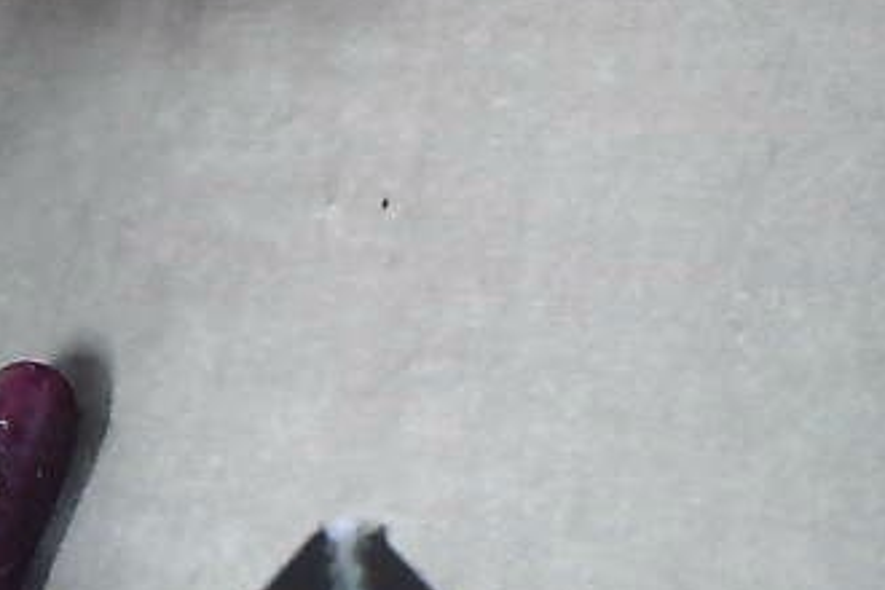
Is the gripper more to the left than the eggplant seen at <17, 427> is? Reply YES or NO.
NO
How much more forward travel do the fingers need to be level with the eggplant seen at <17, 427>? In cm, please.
30.9 cm
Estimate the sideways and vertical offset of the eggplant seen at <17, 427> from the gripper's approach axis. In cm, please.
left 13.1 cm; down 13.6 cm
